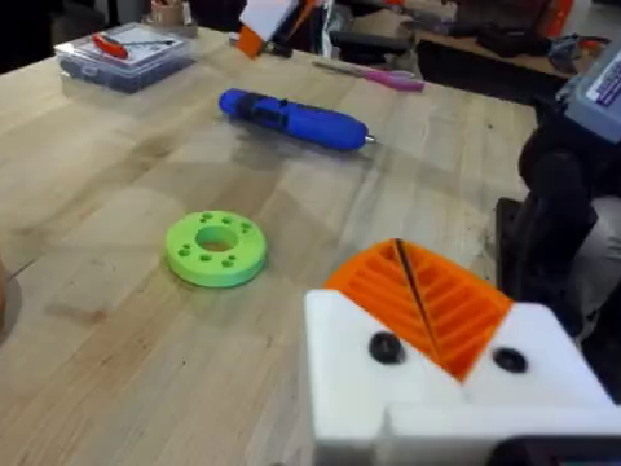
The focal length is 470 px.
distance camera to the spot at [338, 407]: 4 inches
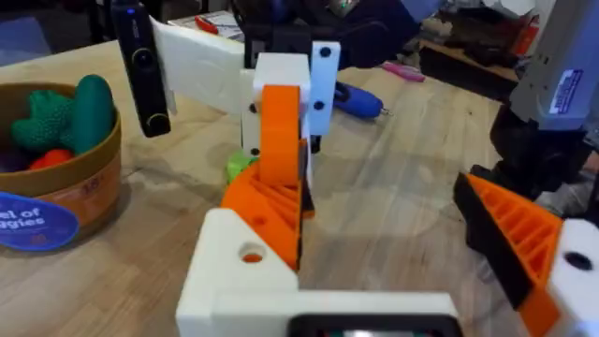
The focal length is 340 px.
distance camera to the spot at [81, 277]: 11 inches
